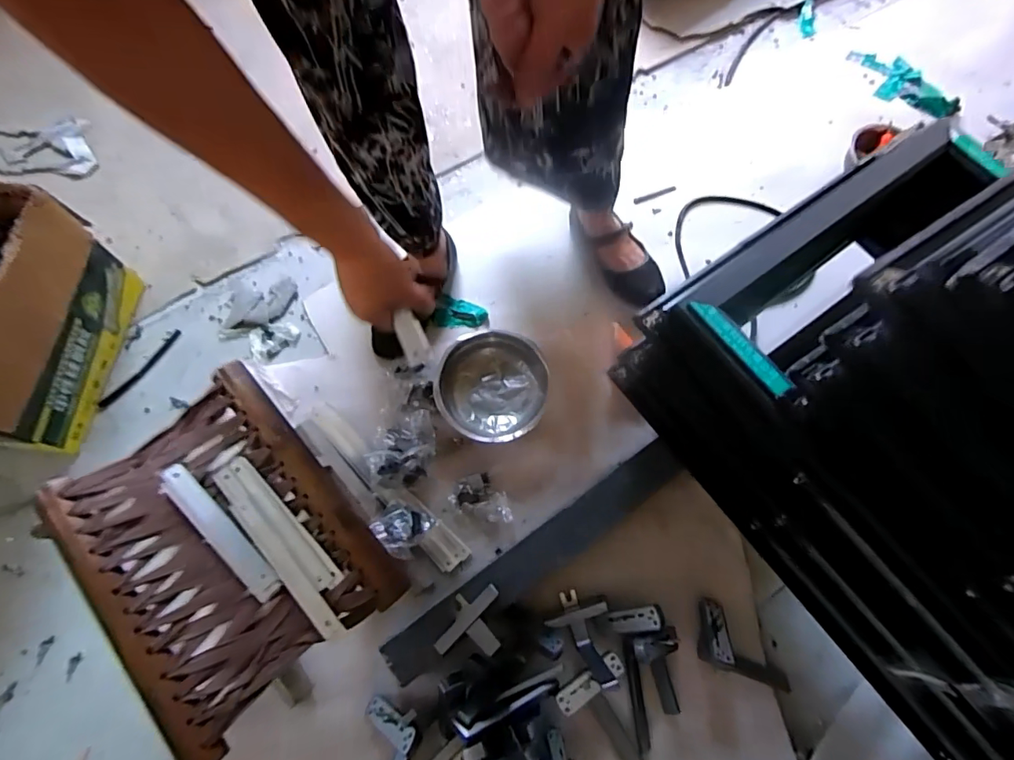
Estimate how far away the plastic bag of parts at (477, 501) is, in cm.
77.3
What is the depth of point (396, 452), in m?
0.747
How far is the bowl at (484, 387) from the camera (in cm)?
81.5
